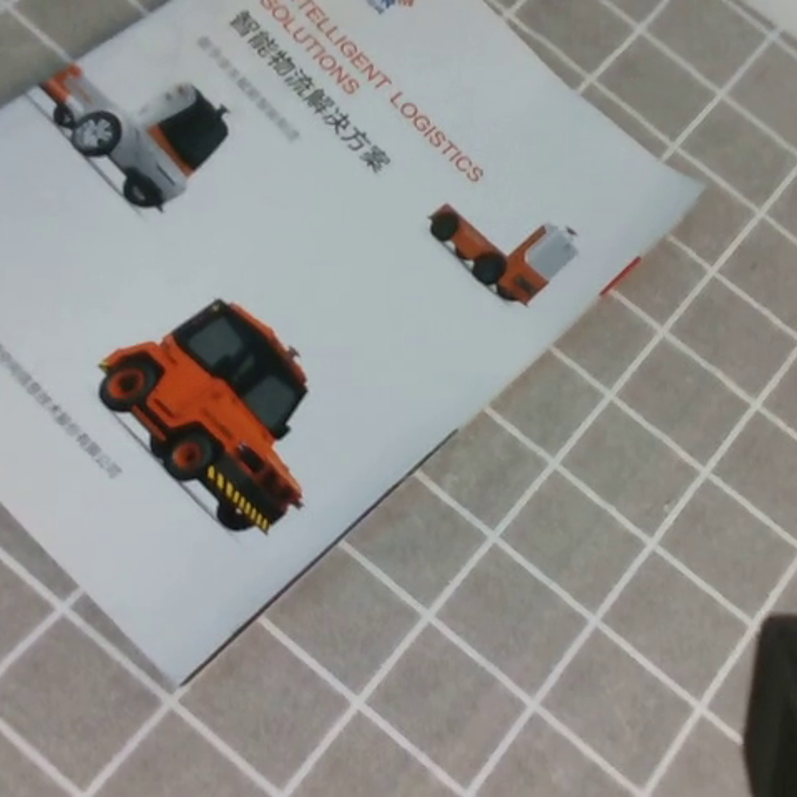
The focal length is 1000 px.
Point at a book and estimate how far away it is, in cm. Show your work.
Location: (233, 266)
Edges: (87, 56), (439, 442)
Size in pixels = sqrt((439 - 87)^2 + (442 - 56)^2) = 522 px
Actual size: about 20.9 cm
Depth = focal length * actual size / size in pixels = 1000 * 20.9 / 522 = 40.0 cm
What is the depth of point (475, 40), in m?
0.442
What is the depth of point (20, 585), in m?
0.338
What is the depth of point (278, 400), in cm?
37.2
